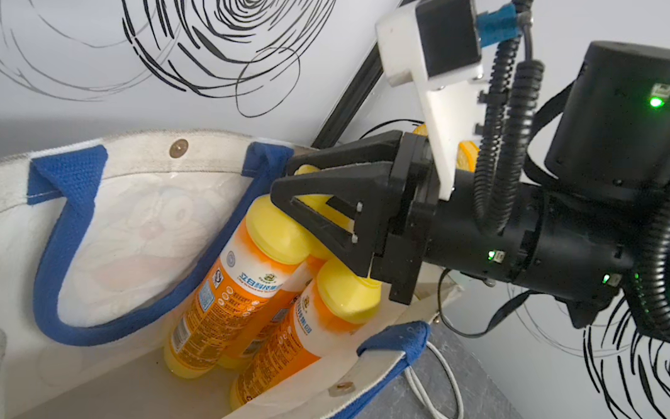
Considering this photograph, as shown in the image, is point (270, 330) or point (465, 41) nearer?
point (465, 41)

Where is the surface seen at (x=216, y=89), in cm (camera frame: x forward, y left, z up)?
(59.5, 16.7, 15.2)

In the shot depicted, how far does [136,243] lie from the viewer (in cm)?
30.4

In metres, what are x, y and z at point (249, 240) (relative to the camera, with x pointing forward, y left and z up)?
(0.291, 0.061, -0.021)

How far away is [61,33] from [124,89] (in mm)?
93

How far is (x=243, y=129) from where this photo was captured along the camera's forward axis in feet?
2.290

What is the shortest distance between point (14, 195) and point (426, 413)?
53.2 cm

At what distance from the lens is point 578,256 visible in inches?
9.12

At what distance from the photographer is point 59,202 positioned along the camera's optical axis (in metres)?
0.210

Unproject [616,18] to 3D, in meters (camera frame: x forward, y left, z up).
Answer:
(0.614, -0.367, 0.230)

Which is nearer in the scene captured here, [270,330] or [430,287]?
[430,287]

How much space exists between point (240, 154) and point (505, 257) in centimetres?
18.8

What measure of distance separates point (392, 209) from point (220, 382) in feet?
0.937

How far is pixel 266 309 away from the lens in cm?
33.4

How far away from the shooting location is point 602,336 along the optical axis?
65.7 centimetres

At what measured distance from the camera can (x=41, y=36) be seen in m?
0.398

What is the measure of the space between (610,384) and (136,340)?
2.257ft

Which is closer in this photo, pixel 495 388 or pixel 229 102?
pixel 229 102

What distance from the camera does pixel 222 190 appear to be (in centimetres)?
31.9

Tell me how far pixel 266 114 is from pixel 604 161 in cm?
56.6

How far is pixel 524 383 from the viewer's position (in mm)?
731

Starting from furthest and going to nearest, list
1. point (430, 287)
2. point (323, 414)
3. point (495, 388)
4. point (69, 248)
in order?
point (495, 388) → point (430, 287) → point (69, 248) → point (323, 414)

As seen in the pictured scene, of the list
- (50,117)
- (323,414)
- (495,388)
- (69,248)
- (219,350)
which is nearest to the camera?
(323,414)
